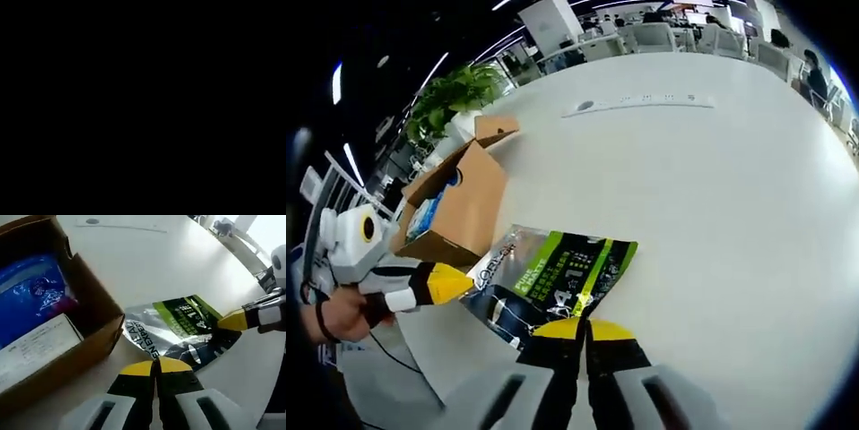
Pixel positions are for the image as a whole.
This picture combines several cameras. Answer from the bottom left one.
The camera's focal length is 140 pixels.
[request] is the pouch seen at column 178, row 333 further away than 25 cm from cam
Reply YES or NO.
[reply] NO
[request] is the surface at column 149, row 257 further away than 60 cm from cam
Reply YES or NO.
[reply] NO
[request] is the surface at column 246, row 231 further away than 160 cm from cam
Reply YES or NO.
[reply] YES
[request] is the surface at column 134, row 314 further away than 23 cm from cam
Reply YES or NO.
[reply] NO
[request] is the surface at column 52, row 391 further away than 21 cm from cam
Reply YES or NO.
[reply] NO
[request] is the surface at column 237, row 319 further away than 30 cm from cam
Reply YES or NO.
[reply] NO
